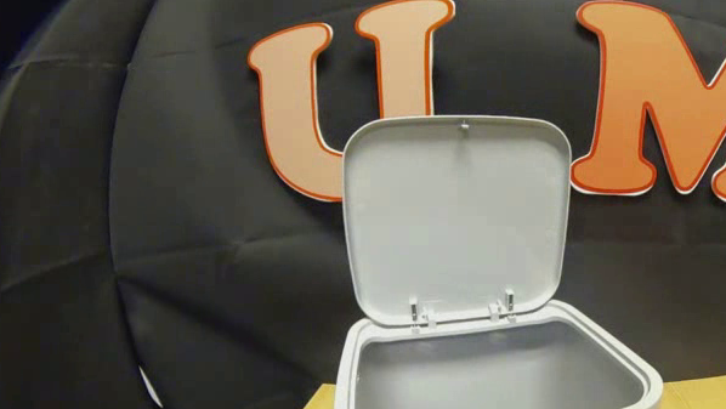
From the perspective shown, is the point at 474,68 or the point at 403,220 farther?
the point at 474,68

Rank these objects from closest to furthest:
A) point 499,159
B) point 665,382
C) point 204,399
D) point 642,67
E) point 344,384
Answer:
1. point 344,384
2. point 499,159
3. point 642,67
4. point 665,382
5. point 204,399

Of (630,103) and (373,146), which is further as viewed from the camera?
(630,103)

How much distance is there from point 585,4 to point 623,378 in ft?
1.696

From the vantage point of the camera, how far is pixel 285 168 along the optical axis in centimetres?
60.4

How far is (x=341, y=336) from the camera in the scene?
0.660 metres

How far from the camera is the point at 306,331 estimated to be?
66.7 centimetres

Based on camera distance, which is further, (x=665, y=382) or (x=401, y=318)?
(x=665, y=382)

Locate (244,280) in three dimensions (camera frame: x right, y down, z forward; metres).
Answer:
(-0.214, 0.133, 0.654)

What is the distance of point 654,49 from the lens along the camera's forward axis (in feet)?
1.245

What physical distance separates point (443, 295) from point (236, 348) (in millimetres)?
517

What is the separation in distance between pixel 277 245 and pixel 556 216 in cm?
44.1

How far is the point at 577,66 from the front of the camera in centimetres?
42.7

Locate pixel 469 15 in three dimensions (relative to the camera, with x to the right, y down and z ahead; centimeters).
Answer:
(10.8, -29.8, 46.6)

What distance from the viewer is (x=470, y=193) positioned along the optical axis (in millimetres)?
343

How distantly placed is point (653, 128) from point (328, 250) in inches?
20.22

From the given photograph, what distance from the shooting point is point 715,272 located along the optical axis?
40.0 cm

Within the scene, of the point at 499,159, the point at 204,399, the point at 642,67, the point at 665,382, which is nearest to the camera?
the point at 499,159

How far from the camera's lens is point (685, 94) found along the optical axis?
1.221 ft

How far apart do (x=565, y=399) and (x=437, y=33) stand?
54.1cm

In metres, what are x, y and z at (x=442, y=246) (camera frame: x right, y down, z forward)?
(0.073, 0.044, 0.351)

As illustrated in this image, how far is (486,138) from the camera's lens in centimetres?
33.3

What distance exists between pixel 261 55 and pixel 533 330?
1.986ft
